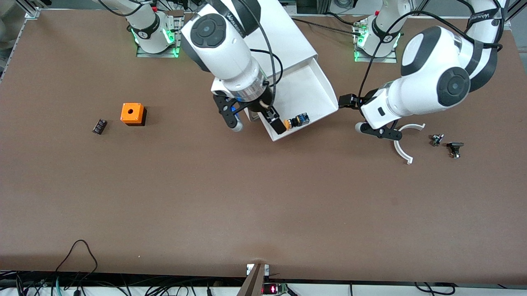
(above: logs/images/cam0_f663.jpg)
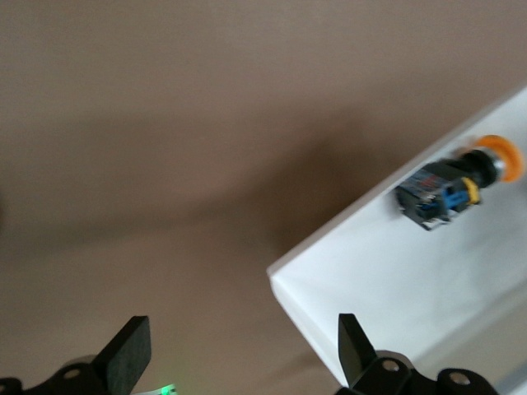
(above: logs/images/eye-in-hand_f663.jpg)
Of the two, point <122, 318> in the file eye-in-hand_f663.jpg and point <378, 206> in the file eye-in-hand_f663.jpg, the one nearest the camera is point <378, 206> in the file eye-in-hand_f663.jpg.
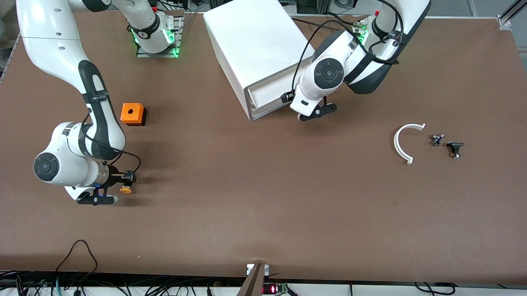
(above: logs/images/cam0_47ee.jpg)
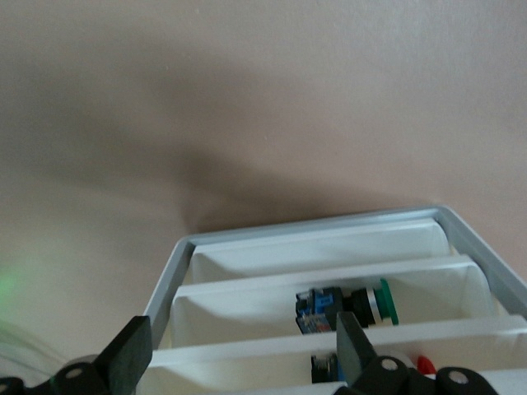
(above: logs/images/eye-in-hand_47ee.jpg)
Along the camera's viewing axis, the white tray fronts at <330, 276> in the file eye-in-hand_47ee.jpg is 268 mm out.
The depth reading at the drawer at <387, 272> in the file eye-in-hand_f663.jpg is 282 mm.
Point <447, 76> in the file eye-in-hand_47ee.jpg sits 267 mm from the camera.
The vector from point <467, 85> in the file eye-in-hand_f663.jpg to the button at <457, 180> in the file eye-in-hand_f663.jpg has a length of 297 mm.
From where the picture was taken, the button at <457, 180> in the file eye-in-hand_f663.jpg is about 252 mm away.
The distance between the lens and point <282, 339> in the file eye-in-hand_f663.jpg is 584 mm.
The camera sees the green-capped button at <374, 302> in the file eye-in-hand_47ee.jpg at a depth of 247 mm.
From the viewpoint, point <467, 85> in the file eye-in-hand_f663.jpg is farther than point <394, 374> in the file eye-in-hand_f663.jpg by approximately 363 mm.
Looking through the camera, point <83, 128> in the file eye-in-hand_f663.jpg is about 365 mm away.
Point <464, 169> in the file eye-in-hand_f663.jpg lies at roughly 266 mm from the camera.
